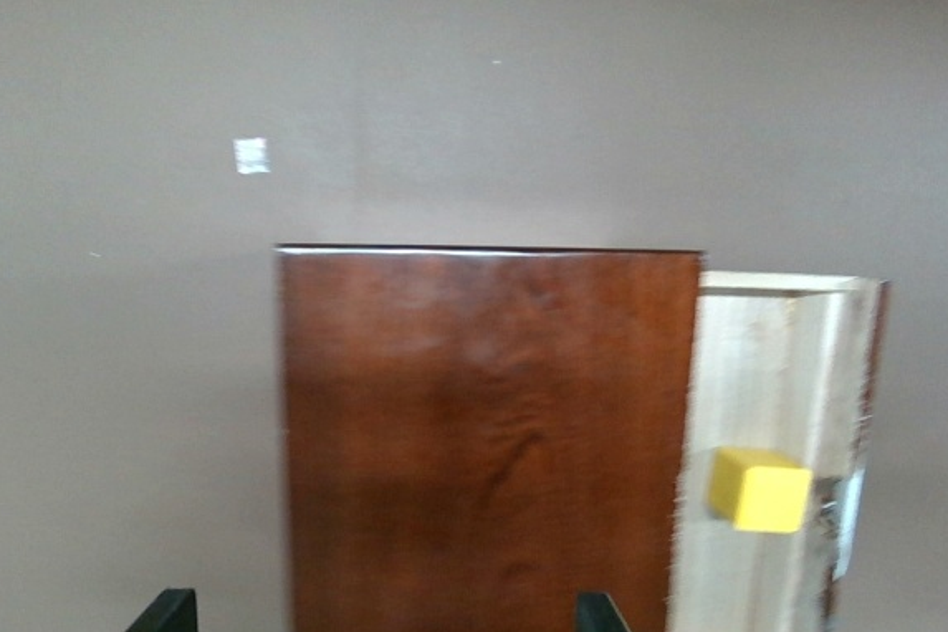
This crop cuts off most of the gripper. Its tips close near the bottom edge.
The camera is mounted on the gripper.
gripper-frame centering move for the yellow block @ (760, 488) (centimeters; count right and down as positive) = (25, 5)
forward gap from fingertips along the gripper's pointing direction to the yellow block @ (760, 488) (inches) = 12
